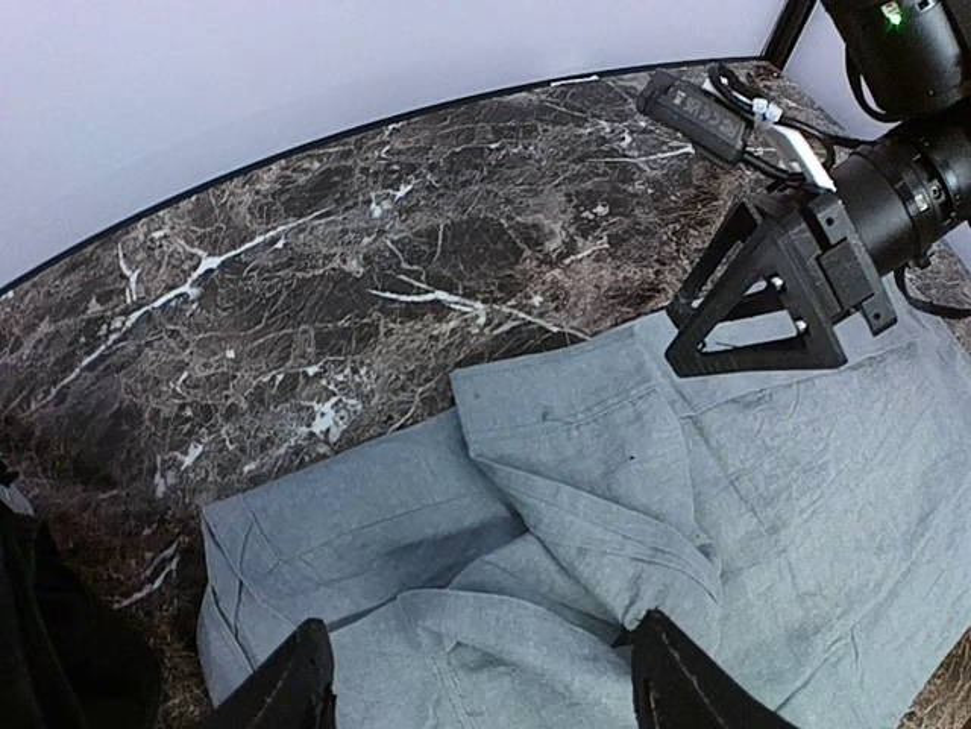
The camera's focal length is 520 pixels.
The arm's lateral step to align the jaws with the grey cloth located at column 383, row 545 is two inches left.
